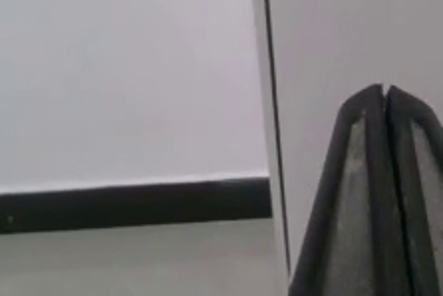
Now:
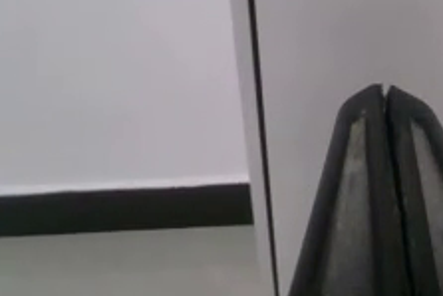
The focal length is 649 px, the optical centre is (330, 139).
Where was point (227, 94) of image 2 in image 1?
[244, 96]
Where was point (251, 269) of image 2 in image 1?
[266, 257]
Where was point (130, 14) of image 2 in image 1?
[168, 30]
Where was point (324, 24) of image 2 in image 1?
out of view
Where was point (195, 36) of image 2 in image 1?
[219, 47]
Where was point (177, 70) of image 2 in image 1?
[204, 76]
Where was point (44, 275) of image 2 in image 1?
[88, 258]
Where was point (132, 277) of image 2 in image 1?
[162, 258]
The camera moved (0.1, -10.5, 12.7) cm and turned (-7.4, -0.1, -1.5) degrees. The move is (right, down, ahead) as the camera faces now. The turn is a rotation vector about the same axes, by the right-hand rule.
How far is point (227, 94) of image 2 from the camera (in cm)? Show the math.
Match in image 1: (244, 96)
Lens distortion: small
Without the rotation = (244, 96) rotated by (7.4, 0.1, 1.5) degrees = (246, 8)
Parallax in y = 8 − 94 = -86 px
Pixels from centre = 8 − 139 = -131 px
Depth = (focal length × move down − pixels from centre × move ahead) / parallax = (649 × (-10.5) − (-131) × 12.7) / (-86) = (-6814.5 − (-1663.7)) / (-86) = -5150.8 / (-86) = 59.9 cm
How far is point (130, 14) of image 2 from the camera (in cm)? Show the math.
Match in image 1: (168, 30)
Lens distortion: small
Without the rotation = (168, 30) rotated by (7.4, 0.1, 1.5) degrees = (168, -63)
Parallax in y = -63 − 14 = -77 px
Pixels from centre = -63 − 139 = -202 px
Depth = (focal length × move down − pixels from centre × move ahead) / parallax = (649 × (-10.5) − (-202) × 12.7) / (-77) = (-6814.5 − (-2565.4)) / (-77) = -4249.1 / (-77) = 55.2 cm
